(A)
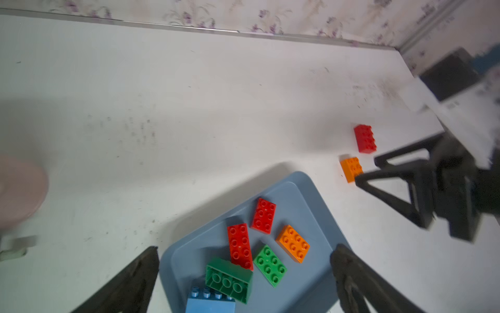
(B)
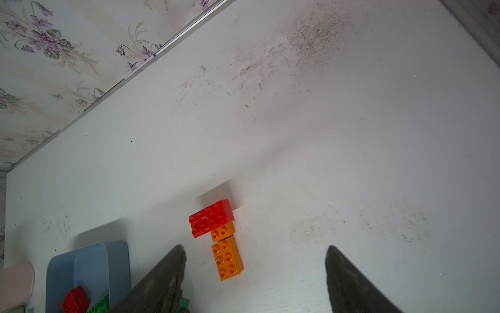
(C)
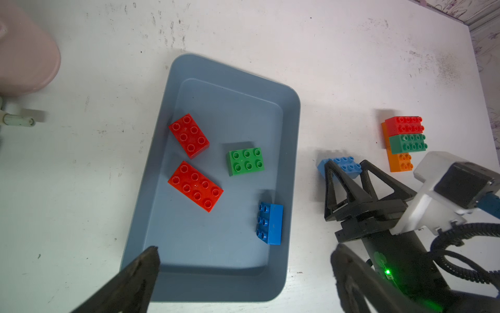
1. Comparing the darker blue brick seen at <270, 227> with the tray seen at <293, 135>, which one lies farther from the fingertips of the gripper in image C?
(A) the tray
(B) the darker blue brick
A
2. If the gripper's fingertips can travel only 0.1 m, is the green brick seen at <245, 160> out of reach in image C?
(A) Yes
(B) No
A
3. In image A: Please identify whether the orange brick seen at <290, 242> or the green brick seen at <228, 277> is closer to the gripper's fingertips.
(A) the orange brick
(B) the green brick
B
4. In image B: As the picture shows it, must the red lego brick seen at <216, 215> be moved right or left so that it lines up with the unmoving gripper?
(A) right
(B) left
A
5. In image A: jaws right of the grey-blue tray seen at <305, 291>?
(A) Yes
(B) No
B
